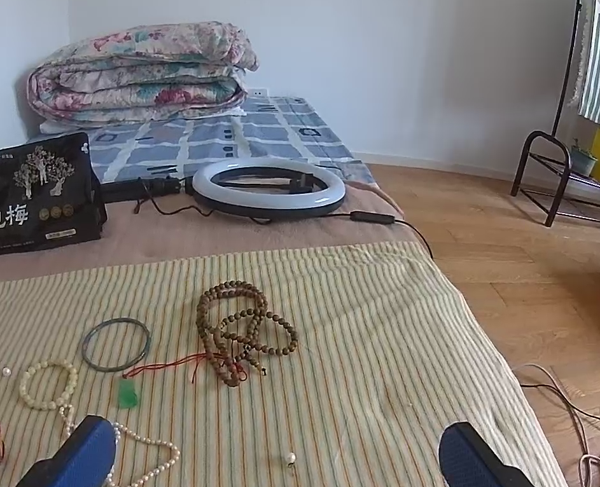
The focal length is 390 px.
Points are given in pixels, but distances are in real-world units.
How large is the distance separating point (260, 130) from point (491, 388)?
942 millimetres

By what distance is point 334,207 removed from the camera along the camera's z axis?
609 mm

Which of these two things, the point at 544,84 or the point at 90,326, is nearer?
the point at 90,326

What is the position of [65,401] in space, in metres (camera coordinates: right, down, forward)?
(-0.200, 0.129, 0.271)

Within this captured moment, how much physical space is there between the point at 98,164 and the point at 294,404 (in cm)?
74.8

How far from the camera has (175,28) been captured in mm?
1043

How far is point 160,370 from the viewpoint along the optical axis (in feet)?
1.03

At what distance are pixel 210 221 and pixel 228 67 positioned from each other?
0.76m

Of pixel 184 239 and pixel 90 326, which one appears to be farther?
pixel 184 239

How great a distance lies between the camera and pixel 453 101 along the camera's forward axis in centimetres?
176.3

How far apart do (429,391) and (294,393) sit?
125 mm

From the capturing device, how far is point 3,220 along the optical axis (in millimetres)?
447

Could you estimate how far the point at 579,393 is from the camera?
29.20 inches

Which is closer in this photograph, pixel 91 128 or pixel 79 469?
pixel 79 469

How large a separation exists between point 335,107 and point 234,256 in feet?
4.66

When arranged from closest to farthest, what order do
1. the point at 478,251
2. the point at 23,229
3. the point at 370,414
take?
the point at 370,414, the point at 23,229, the point at 478,251

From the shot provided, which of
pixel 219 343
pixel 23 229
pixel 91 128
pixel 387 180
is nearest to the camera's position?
pixel 219 343

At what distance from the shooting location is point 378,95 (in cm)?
171.2

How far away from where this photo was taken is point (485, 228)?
4.707 feet

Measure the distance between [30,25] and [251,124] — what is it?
0.91 meters

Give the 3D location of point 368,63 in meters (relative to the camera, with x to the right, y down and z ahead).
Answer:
(0.316, -0.821, 1.627)

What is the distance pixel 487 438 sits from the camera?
0.28m

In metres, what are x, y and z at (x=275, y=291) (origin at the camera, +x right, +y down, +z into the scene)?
(-0.026, 0.052, 0.421)
